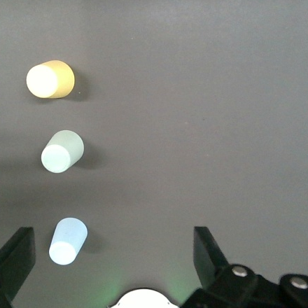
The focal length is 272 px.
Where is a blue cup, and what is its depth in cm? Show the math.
Position in the image: (69, 240)
Edges: (59, 263), (76, 218)
Size in pixels = √((76 - 59)² + (263 - 218)²) = 48 px
Physical size ≈ 10.4 cm
Distance = focal length · physical size / size in pixels = 272 · 10.4 / 48 = 58.9 cm
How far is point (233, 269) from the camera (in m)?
0.105
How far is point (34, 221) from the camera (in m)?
0.645
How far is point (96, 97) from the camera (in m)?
0.562
